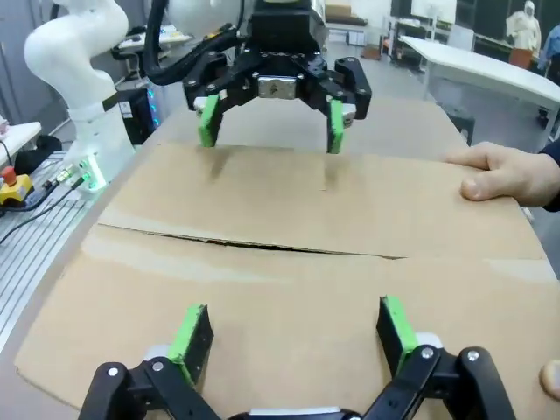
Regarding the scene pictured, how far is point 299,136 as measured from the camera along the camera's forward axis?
518mm

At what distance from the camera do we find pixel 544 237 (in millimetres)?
1490

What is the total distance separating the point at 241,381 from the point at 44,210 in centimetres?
69.7

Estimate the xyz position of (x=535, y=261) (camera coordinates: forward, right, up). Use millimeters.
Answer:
(173, 184, -32)

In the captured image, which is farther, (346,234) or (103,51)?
(103,51)

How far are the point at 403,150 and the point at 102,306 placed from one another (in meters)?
0.483

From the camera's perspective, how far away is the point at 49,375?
123 millimetres

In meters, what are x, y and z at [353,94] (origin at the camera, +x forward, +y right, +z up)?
(0.232, 0.057, 0.096)

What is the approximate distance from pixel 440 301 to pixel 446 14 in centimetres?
497.8

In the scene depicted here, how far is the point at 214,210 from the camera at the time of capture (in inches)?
8.47

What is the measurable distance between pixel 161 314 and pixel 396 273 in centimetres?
13.1

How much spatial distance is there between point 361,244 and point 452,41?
470.8 cm

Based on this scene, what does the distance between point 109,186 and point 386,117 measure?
52.0 centimetres

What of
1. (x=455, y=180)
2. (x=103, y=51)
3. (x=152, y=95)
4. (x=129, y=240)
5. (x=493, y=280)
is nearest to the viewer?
(x=493, y=280)

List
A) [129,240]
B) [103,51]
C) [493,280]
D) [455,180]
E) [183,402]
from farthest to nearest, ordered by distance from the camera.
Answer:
[103,51] → [455,180] → [129,240] → [493,280] → [183,402]

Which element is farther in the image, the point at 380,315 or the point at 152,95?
the point at 152,95

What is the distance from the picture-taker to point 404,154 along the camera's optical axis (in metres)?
0.482

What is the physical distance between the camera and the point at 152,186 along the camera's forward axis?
0.235 meters

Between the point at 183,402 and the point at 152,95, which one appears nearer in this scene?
the point at 183,402

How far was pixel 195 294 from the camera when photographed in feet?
0.544

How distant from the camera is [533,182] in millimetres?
222

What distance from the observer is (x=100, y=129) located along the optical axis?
556 millimetres

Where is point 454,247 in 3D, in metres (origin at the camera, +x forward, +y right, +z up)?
(0.187, 0.115, -0.020)
